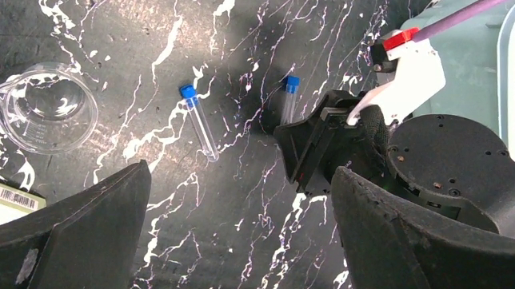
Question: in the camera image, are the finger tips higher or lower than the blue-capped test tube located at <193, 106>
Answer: lower

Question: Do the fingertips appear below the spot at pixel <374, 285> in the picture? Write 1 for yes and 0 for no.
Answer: 0

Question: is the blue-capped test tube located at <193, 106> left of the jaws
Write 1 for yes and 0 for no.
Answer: 1

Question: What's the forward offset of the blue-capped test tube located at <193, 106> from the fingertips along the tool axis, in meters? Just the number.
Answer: 0.149

